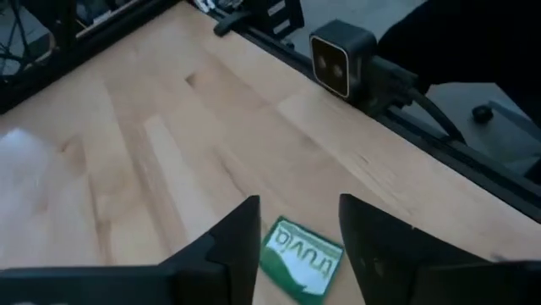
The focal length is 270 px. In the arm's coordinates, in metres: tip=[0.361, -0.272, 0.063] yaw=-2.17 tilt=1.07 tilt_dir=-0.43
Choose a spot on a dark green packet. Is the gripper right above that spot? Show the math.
Dark green packet: at (297, 259)
Going straight down, the gripper lands at: (323, 260)
Error right in the picture ≈ -0.016 m
Error up in the picture ≈ 0.002 m
Picture right, in the arm's axes = (cos(yaw), sin(yaw)) = (cos(-2.17), sin(-2.17)) = (-0.564, -0.826)
Picture up, in the arm's axes = (-sin(yaw), cos(yaw)) = (0.826, -0.564)
Move = error right · picture right + error up · picture up = -0.016 · (-0.564, -0.826) + 0.002 · (0.826, -0.564) = (0.011, 0.012) m
New position = tip + move = (0.361, -0.272) + (0.011, 0.012) = (0.372, -0.260) m
Distance to move = √(0.011² + 0.012²) = 0.016 m
Lined up (within 0.02 m)? 0.016 < 0.02, so yes
